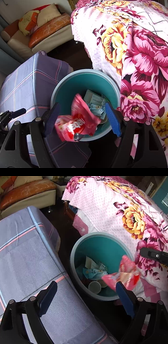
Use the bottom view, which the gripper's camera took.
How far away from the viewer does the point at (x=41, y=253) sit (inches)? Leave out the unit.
6.1

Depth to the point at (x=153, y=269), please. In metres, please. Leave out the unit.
0.216

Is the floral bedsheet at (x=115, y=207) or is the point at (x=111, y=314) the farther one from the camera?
point at (x=111, y=314)

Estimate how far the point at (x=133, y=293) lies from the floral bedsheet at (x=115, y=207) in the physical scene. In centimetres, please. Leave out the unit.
30.0

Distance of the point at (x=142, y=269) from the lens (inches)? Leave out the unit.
9.5

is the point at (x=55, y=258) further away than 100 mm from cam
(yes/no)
Yes

